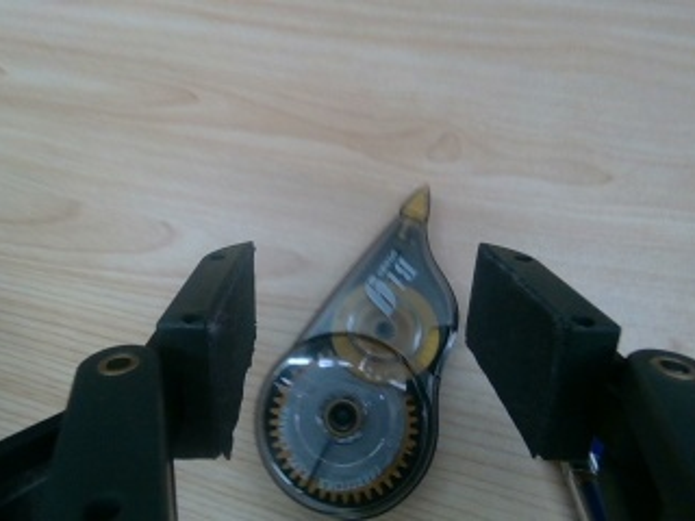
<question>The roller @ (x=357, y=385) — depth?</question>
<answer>Depth: 13.0 cm.</answer>
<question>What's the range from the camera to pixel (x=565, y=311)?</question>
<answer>Close to 7.6 cm.</answer>
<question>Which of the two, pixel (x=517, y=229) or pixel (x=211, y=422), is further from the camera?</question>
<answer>The farther one is pixel (x=517, y=229).</answer>
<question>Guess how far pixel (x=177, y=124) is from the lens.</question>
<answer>It's about 18.9 cm away.</answer>
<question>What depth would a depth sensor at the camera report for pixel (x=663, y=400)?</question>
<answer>Its depth is about 6.3 cm.</answer>
